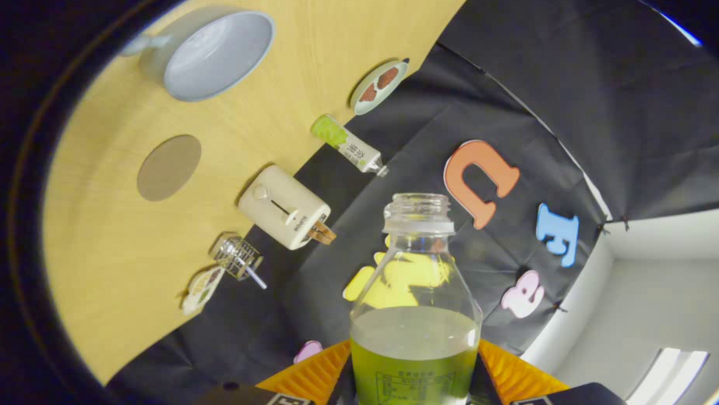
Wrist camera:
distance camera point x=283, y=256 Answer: 77.0 cm
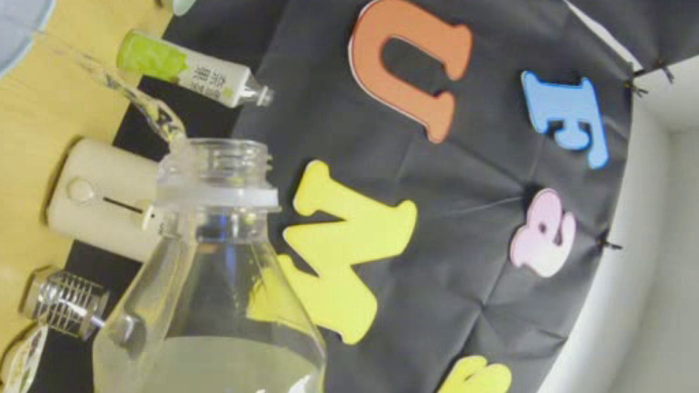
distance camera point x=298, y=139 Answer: 83.0 cm
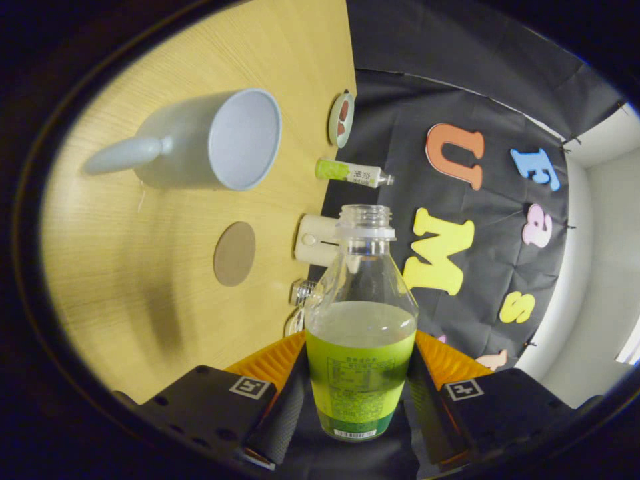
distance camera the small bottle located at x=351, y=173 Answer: 53.5 cm
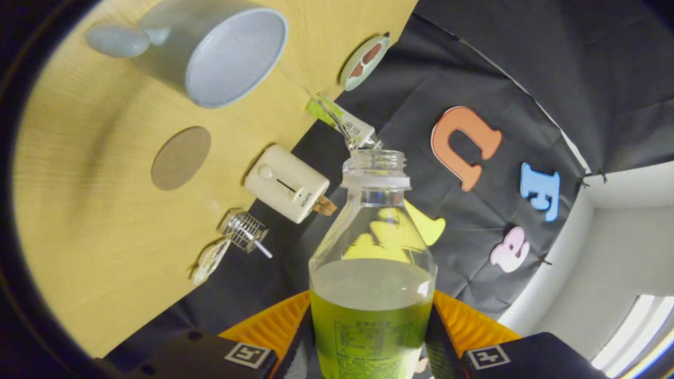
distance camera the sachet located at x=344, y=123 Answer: 55.2 cm
